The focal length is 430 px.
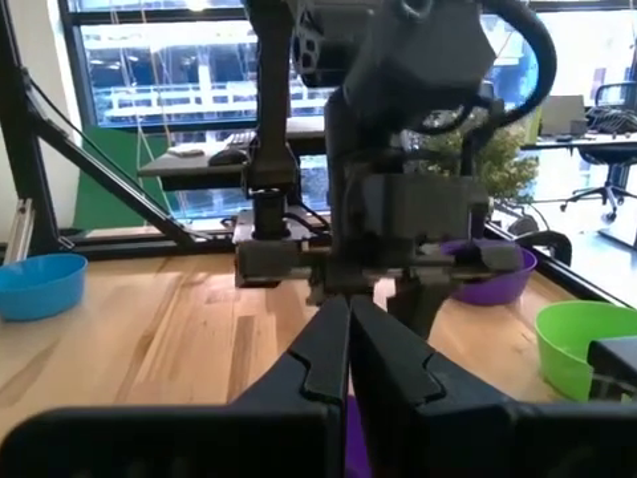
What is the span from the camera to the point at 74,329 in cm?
48.3

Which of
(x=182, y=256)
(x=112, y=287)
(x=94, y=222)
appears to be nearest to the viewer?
(x=112, y=287)

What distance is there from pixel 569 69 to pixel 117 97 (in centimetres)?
360.8

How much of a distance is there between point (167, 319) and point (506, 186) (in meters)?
0.48

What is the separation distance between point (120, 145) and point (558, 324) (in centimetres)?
322.4

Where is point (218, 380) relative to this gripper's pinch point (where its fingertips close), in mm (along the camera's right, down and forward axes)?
(-101, 111, 281)

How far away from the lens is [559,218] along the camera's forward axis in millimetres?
3522

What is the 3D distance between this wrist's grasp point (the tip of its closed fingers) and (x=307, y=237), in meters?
0.61

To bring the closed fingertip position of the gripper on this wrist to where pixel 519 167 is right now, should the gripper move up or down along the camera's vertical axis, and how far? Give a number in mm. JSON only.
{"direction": "up", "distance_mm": 119}

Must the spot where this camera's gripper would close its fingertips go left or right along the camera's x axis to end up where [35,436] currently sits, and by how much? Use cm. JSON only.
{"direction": "left", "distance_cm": 3.2}

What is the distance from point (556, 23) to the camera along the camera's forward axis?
3.36 m

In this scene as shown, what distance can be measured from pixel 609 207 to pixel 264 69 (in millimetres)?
3838

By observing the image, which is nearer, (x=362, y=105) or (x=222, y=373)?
(x=362, y=105)

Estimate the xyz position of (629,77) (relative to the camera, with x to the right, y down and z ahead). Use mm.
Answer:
(2526, -1309, 3487)

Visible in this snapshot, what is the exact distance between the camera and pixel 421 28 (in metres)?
0.21

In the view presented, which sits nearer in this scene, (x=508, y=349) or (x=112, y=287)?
(x=508, y=349)

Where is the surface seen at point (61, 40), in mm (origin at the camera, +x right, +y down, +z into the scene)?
(-1859, -1434, 3034)

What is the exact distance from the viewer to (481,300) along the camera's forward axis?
0.52 m

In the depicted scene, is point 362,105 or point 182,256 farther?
point 182,256

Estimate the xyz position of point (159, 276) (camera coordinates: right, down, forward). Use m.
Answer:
(-0.236, 0.056, 0.631)

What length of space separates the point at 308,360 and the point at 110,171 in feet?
2.34

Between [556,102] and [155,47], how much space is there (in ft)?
9.12

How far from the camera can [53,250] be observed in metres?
0.67

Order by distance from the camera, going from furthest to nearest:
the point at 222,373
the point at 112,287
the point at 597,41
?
1. the point at 597,41
2. the point at 112,287
3. the point at 222,373

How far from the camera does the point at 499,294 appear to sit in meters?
0.51

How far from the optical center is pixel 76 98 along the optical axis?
3231 mm

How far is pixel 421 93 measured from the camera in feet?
0.68
